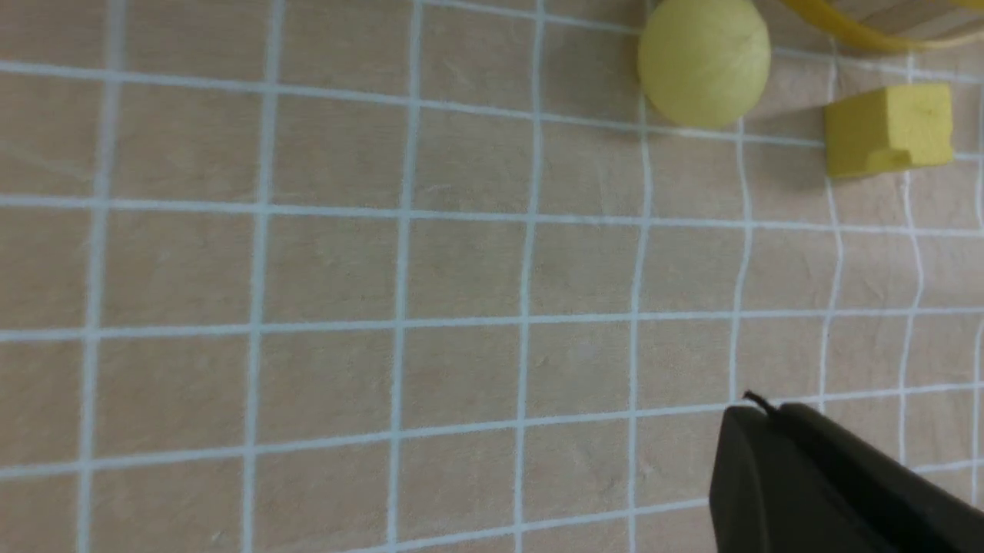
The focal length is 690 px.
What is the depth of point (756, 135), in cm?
30.1
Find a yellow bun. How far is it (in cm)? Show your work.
Pixel: (705, 52)
Endpoints: (638, 64), (769, 64)
Size in pixels = 769 - 638 = 131 px
True size ~ 4.9 cm
Distance = focal length * true size / size in pixels = 690 * 4.9 / 131 = 25.8 cm
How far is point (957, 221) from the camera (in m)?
0.343
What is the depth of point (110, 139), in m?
0.221
